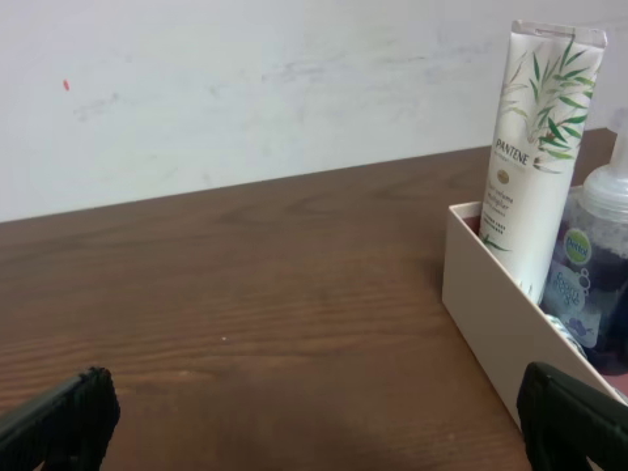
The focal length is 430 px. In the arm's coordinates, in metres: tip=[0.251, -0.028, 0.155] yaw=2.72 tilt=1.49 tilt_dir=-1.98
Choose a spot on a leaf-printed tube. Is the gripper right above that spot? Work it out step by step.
Leaf-printed tube: pixel (535, 144)
Spot straight below the gripper: below the picture
Gap right in the picture ≈ 0.128 m
Gap up in the picture ≈ 0.166 m
Picture right, in the arm's axes = (cos(yaw), sin(yaw)) = (cos(2.72), sin(2.72)) = (-0.912, 0.409)
Picture up, in the arm's axes = (-sin(yaw), cos(yaw)) = (-0.409, -0.912)
Move = gap right · picture right + gap up · picture up = 0.128 · (-0.912, 0.409) + 0.166 · (-0.409, -0.912) = (-0.185, -0.099) m
New position = tip + move = (0.251, -0.028) + (-0.185, -0.099) = (0.066, -0.127) m
Distance to move = √((-0.185)² + (-0.099)²) = 0.210 m
Lined up (within 0.02 m)? 0.210 ≥ 0.02, so no
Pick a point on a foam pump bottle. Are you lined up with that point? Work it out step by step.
Foam pump bottle: pixel (618, 262)
Spot straight below the gripper: below the picture
Gap right in the picture ≈ 0.174 m
Gap up in the picture ≈ 0.136 m
Picture right, in the arm's axes = (cos(yaw), sin(yaw)) = (cos(2.72), sin(2.72)) = (-0.912, 0.409)
Picture up, in the arm's axes = (-sin(yaw), cos(yaw)) = (-0.409, -0.912)
Move = gap right · picture right + gap up · picture up = 0.174 · (-0.912, 0.409) + 0.136 · (-0.409, -0.912) = (-0.214, -0.053) m
New position = tip + move = (0.251, -0.028) + (-0.214, -0.053) = (0.037, -0.081) m
Distance to move = √((-0.214)² + (-0.053)²) = 0.220 m
Lined up (within 0.02 m)? 0.220 ≥ 0.02, so no
